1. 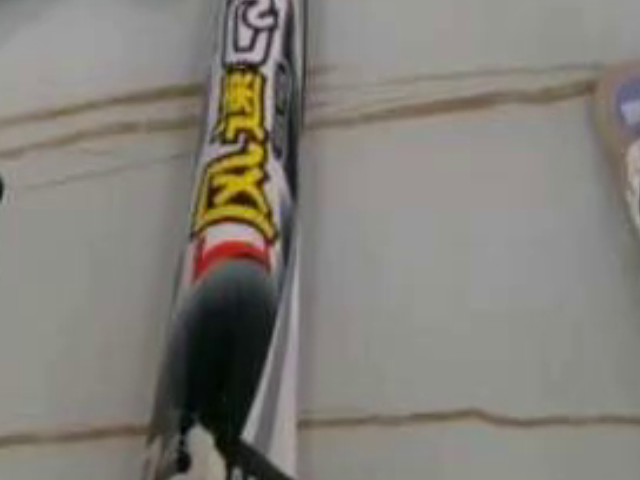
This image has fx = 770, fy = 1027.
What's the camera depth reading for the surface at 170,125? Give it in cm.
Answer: About 23.4 centimetres.
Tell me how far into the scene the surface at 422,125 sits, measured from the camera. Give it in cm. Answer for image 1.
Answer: About 24.4 centimetres.
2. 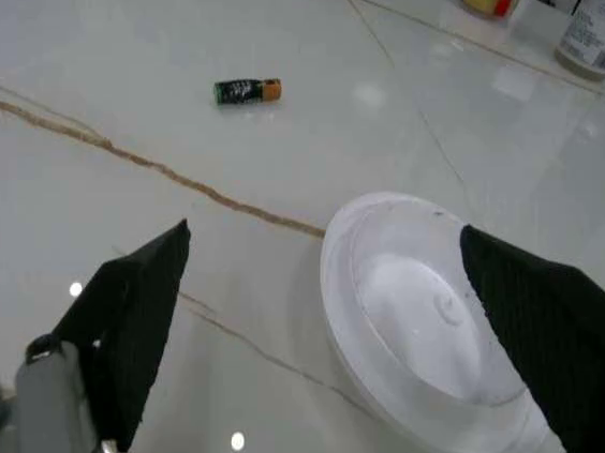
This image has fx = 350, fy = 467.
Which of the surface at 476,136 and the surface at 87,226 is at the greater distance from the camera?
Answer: The surface at 476,136.
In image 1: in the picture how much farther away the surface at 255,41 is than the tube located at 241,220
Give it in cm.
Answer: About 3.0 centimetres.
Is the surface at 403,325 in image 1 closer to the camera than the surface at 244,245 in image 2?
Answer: No.
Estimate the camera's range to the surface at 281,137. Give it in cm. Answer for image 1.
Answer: About 19.9 centimetres.
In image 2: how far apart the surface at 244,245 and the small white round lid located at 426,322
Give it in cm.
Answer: About 7.9 centimetres.
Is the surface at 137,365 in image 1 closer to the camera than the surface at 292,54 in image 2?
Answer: Yes.
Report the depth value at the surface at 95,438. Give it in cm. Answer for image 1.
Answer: About 18.4 centimetres.
